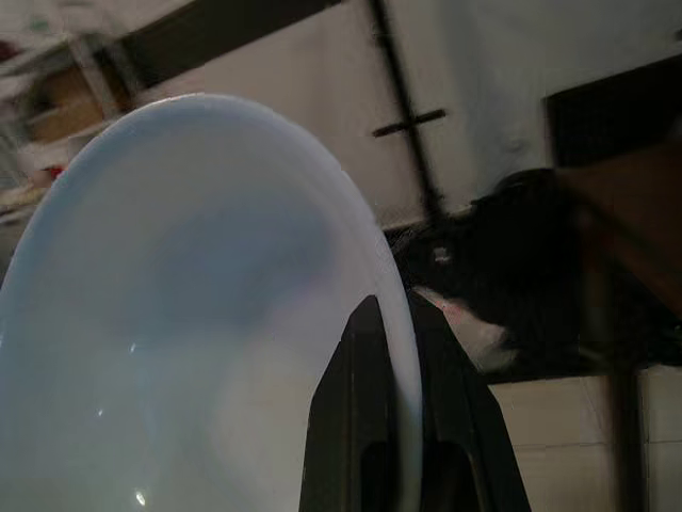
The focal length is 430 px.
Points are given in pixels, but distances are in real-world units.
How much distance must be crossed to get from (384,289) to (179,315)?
9.4cm

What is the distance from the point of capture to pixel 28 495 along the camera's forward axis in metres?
0.132

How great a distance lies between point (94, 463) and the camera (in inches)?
5.33

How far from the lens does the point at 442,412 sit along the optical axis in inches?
2.68

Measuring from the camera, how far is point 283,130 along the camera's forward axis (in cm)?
8.8

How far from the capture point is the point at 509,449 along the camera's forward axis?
0.212ft

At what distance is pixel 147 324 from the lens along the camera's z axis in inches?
5.82

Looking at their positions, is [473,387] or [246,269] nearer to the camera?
[473,387]

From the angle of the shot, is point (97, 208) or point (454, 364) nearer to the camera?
point (454, 364)

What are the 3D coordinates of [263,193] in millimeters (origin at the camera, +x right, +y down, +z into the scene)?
(-21, -15, 117)

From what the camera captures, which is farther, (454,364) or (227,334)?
(227,334)

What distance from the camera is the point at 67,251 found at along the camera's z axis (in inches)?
5.36

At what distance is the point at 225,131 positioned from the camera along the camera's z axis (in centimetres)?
10.5

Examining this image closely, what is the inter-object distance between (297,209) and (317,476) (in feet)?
0.217

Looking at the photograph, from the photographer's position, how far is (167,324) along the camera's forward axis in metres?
0.147

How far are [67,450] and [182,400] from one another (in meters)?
0.037

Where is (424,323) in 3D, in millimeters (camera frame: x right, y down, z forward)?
(16, 14, 82)

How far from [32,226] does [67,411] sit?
6.0 centimetres

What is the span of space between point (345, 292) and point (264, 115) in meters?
0.047

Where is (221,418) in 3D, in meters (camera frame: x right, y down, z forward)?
(-0.038, 0.053, 0.135)

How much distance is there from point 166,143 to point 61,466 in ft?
0.345
